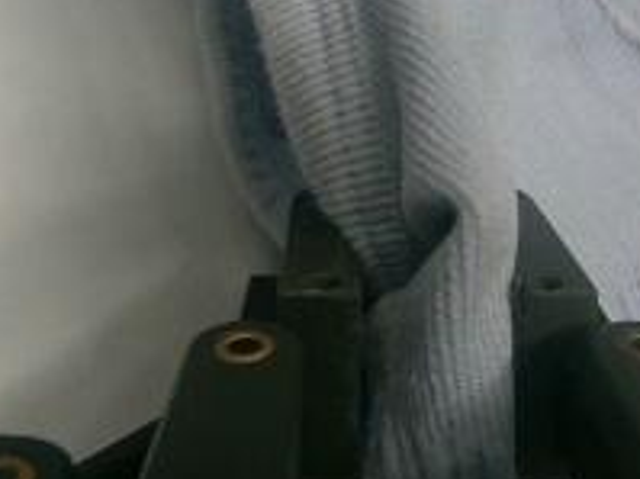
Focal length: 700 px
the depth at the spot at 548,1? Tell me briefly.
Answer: The estimated depth of the spot at 548,1 from the camera is 19.6 centimeters.
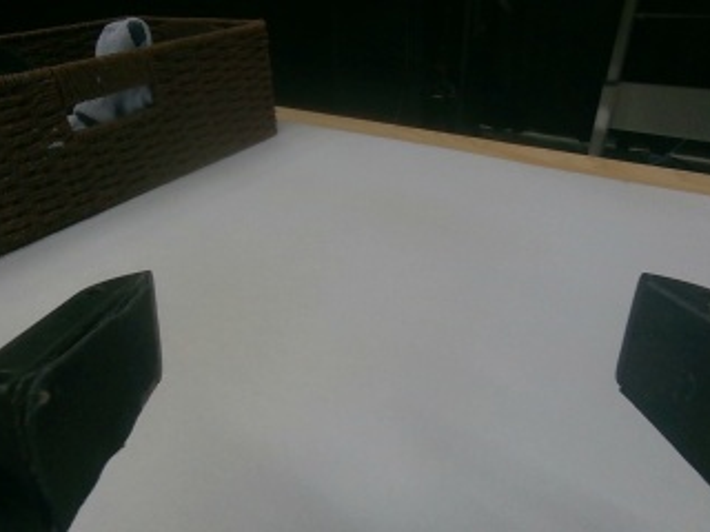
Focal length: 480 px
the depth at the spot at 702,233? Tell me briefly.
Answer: The estimated depth of the spot at 702,233 from the camera is 33.7 centimeters.
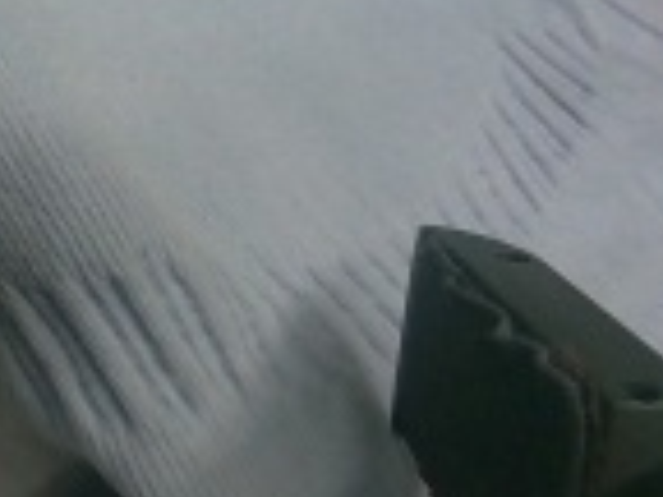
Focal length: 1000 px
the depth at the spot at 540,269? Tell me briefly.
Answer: The estimated depth of the spot at 540,269 from the camera is 10.1 centimeters.
